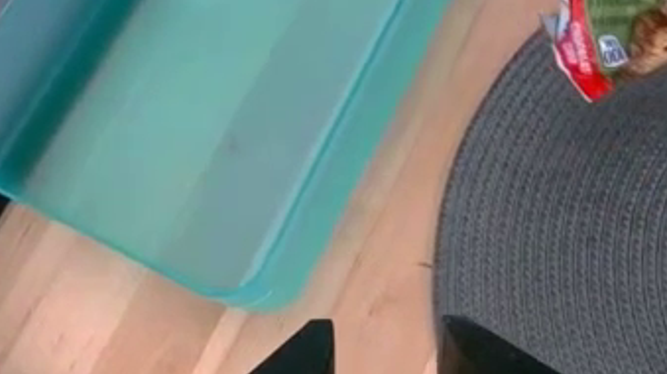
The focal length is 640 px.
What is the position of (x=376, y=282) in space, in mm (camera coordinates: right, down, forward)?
(19, 43, 285)

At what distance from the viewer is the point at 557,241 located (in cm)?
27.6

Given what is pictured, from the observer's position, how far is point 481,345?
0.091 m

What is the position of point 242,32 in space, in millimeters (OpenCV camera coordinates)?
(-50, -85, 358)

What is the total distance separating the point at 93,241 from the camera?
323mm

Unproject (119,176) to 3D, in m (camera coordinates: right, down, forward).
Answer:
(-0.114, -0.006, 0.335)

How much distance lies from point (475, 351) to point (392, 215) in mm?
209

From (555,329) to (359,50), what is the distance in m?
0.170

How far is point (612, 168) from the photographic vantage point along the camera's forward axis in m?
0.285

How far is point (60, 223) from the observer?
0.331 meters

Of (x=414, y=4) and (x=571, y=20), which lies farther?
(x=414, y=4)

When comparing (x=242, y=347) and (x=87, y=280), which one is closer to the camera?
(x=242, y=347)

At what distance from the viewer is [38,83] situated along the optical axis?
0.339 metres

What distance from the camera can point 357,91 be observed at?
0.253 meters

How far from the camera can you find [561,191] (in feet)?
0.934

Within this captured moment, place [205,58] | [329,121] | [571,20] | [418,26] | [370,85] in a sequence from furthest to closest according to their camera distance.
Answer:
[205,58], [329,121], [418,26], [370,85], [571,20]

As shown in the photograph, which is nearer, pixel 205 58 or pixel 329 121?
pixel 329 121

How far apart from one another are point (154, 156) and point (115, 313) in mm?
85

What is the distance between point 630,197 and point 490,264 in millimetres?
66

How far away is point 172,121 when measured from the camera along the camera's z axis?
343 millimetres

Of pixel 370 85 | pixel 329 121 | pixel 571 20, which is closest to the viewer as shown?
pixel 571 20

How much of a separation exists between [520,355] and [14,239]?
314 mm
